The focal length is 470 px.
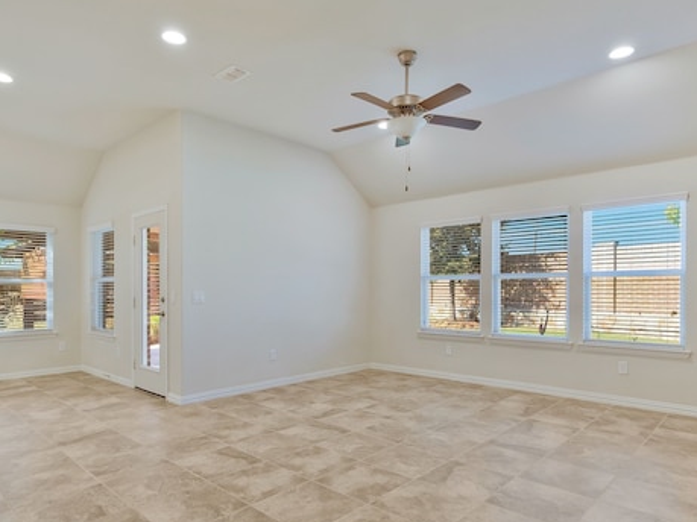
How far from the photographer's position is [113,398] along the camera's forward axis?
16.4 feet

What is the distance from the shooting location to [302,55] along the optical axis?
3.71 m

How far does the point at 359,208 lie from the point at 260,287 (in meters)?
2.16

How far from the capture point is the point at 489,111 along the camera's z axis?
4.86 metres

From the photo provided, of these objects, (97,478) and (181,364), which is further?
(181,364)

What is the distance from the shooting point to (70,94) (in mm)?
4378

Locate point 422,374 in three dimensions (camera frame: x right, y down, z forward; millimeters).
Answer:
(1024, 1570, 6416)

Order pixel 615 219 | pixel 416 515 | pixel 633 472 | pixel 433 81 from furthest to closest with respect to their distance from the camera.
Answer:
pixel 615 219 → pixel 433 81 → pixel 633 472 → pixel 416 515

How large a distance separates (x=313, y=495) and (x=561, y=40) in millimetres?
3551

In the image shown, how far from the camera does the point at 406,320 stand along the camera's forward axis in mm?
6675

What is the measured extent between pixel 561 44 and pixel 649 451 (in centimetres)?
309

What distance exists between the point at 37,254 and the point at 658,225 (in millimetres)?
7635

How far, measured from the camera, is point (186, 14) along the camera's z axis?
3.15 metres

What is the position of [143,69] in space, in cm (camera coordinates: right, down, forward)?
(-169, -157, 390)

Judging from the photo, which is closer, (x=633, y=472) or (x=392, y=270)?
(x=633, y=472)

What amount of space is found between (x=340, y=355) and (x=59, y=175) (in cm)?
448

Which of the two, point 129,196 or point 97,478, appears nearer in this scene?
point 97,478

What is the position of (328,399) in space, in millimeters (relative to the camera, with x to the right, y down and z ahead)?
(-216, 1511, 4999)

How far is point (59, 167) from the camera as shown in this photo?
6104mm

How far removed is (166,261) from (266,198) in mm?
1393

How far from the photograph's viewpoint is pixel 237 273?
208 inches

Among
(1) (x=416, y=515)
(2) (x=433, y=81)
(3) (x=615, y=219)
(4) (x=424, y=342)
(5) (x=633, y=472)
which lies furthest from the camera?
(4) (x=424, y=342)

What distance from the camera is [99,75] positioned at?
3985 mm
